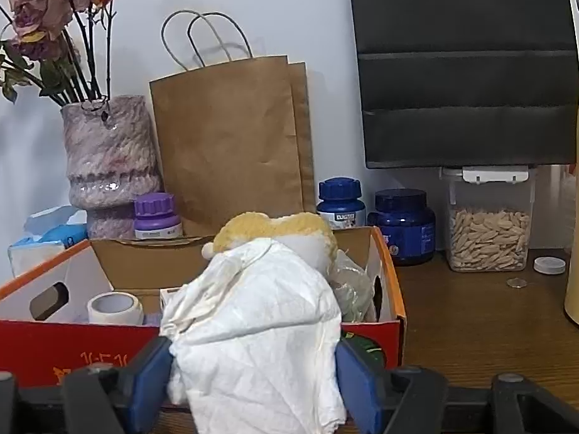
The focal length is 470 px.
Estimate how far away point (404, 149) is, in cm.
47.8
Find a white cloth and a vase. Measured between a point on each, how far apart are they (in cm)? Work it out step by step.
White cloth: pixel (252, 329), depth ~ 13.3 cm
Vase: pixel (112, 168), depth ~ 59.4 cm
Offset in the image plane ~ 22.1 cm
Depth offset = 59.4 - 13.3 = 46.1 cm
Straight-line distance = sqrt(offset in the image plane**2 + depth offset**2) = sqrt(22.1**2 + 46.1**2) = 51.1 cm
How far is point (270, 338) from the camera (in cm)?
13.2
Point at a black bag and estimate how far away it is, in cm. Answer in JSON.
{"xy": [461, 6], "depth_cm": 42.4}
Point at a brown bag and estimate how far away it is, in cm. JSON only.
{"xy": [234, 142], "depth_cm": 57.7}
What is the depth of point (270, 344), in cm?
13.1
